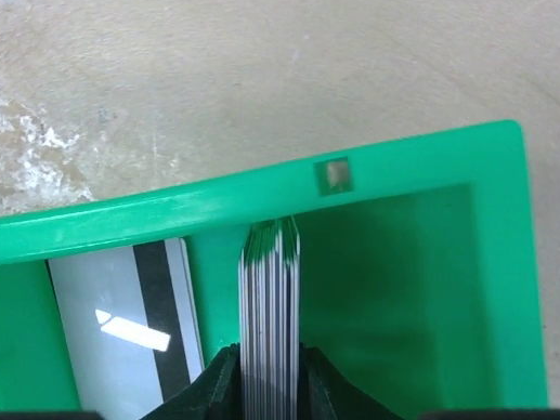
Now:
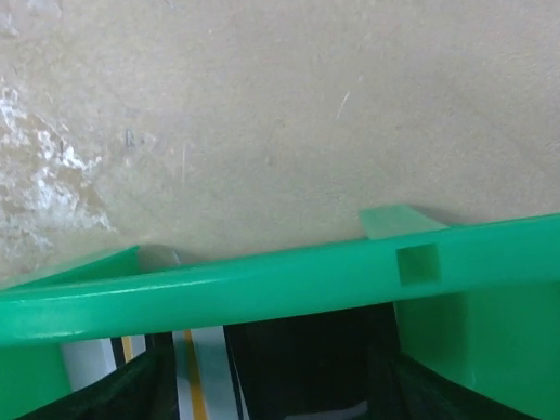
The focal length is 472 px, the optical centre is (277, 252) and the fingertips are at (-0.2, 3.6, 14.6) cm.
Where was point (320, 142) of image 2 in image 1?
[275, 100]
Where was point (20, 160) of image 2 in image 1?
[6, 145]
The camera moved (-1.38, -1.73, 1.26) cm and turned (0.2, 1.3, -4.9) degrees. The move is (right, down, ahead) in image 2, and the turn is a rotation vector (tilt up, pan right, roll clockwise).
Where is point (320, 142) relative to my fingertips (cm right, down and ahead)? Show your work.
In image 1: (275, 100)
Lens distortion: small
Without the rotation = (275, 100) rotated by (-0.2, -1.3, 4.9) degrees = (277, 102)
Parallax in x = 277 - 320 = -43 px
Pixels from centre = 277 - 277 = 0 px
Depth = (focal length × move right - pixels from centre × move ahead) / parallax = (472 × (-1.38) - 0 × 1.26) / (-43) = (-651.36 - 0) / (-43) = -651.36 / (-43) = 15.1 cm
Right of the camera = (x - centre x) × depth / focal length = (320 - 277) × 15.1 / 472 = 1.4 cm
Down from the camera = (y - centre y) × depth / focal length = (142 - 252) × 15.1 / 472 = -3.5 cm
Offset = (right, down, depth) - fingertips = (1.4, -3.5, 15.1) - (-0.2, 3.6, 14.6) = (1.6, -7.1, 0.5) cm
If I closed now, would that point be between the fingertips? no
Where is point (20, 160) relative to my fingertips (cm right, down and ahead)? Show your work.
In image 1: (6, 145)
Lens distortion: small
Without the rotation = (6, 145) rotated by (-0.2, -1.3, 4.9) degrees = (2, 122)
Parallax in y = 122 - 160 = -38 px
Pixels from centre = 122 - 252 = -130 px
Depth = (focal length × move down - pixels from centre × move ahead) / parallax = (472 × (-1.73) - (-130) × 1.26) / (-38) = (-816.56 - (-163.8)) / (-38) = -652.76 / (-38) = 17.2 cm
Right of the camera = (x - centre x) × depth / focal length = (20 - 277) × 17.2 / 472 = -9.4 cm
Down from the camera = (y - centre y) × depth / focal length = (160 - 252) × 17.2 / 472 = -3.4 cm
Offset = (right, down, depth) - fingertips = (-9.4, -3.4, 17.2) - (-0.2, 3.6, 14.6) = (-9.2, -7.0, 2.6) cm
If I closed now, would that point be between the fingertips? no
